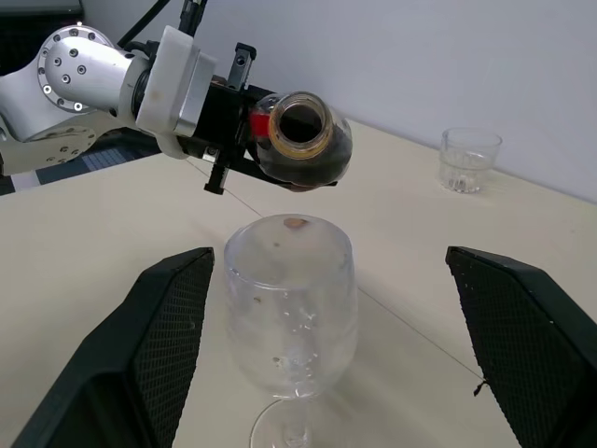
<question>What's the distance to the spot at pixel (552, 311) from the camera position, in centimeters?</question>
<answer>6.5</answer>
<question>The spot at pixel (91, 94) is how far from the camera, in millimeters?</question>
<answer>230</answer>
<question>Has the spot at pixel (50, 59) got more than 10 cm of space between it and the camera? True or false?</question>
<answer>true</answer>
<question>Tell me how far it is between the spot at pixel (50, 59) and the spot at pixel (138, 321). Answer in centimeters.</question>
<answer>24.0</answer>
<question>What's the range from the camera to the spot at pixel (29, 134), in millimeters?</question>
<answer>239</answer>
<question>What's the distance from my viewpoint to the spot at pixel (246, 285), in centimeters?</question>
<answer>16.3</answer>
